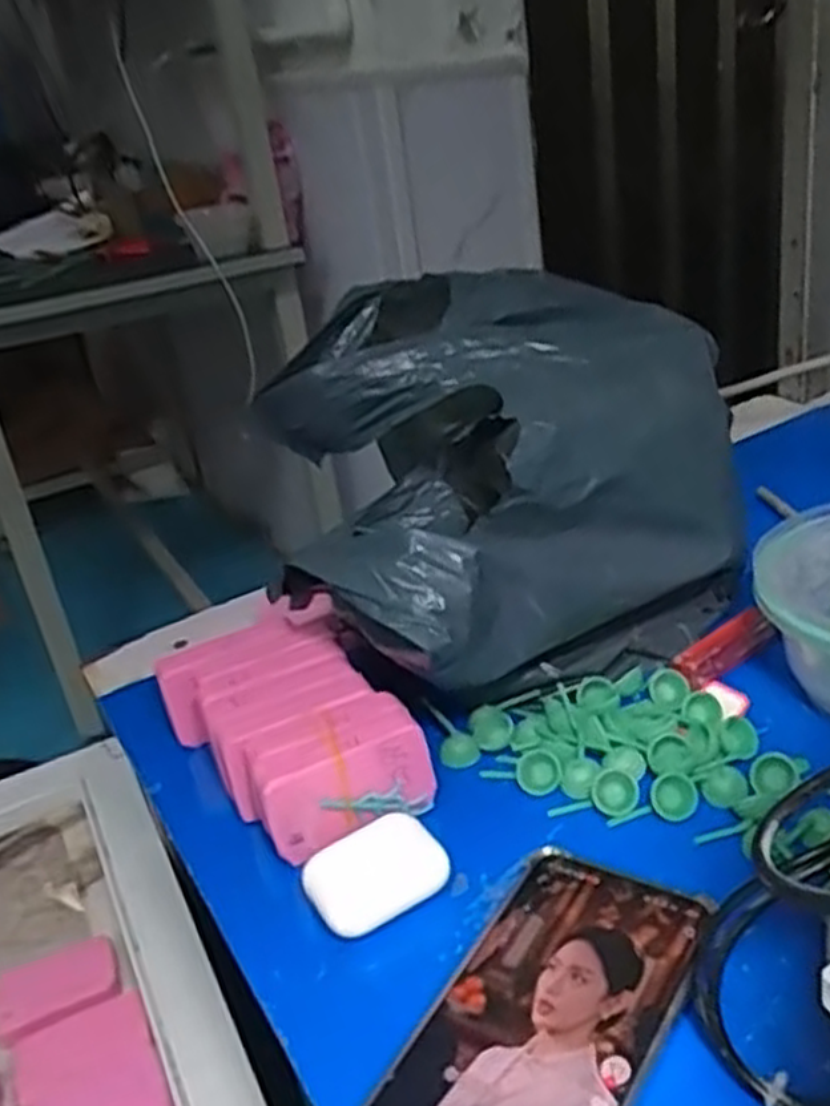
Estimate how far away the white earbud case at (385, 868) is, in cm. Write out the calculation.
Edge pixels: (316, 910), (437, 839)
Actual span ~ 5.6 cm
Span in the image = sqrt((437 - 316)**2 + (910 - 839)**2) = 140 px
Focal length ~ 1010 px
Depth = focal length * actual span / span in the image = 1010 * 5.6 / 140 = 40.4 cm
